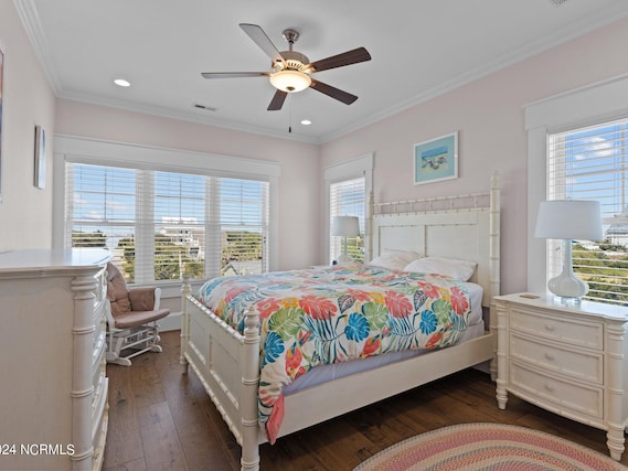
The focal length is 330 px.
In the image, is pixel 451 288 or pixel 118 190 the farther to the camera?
pixel 118 190

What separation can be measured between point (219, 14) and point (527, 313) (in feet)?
10.1

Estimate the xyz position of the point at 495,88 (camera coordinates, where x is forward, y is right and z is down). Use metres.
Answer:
(3.04, 1.70, -1.37)

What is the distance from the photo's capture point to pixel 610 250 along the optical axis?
91.4 inches

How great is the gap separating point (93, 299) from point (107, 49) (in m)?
2.62

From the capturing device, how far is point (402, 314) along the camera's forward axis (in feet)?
7.47

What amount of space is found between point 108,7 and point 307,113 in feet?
7.73

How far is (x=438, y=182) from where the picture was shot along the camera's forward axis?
3.59 metres

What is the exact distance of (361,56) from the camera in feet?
7.41

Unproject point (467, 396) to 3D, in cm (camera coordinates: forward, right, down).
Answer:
(259, 122, 128)

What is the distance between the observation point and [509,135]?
115 inches

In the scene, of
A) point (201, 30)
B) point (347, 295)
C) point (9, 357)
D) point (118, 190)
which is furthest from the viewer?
point (118, 190)

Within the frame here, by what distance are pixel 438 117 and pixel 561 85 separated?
1.19 meters

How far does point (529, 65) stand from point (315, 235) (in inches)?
143

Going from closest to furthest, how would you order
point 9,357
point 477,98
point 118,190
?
point 9,357, point 477,98, point 118,190

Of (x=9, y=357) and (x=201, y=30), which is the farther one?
(x=201, y=30)

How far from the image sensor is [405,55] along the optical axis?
115 inches

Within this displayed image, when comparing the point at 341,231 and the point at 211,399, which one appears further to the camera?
the point at 341,231

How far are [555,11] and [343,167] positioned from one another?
303 cm

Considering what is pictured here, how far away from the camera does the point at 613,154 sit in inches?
91.1

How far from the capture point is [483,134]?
124 inches

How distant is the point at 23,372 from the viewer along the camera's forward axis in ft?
4.12

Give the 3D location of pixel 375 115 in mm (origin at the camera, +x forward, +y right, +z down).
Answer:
(4361, 824, -1586)
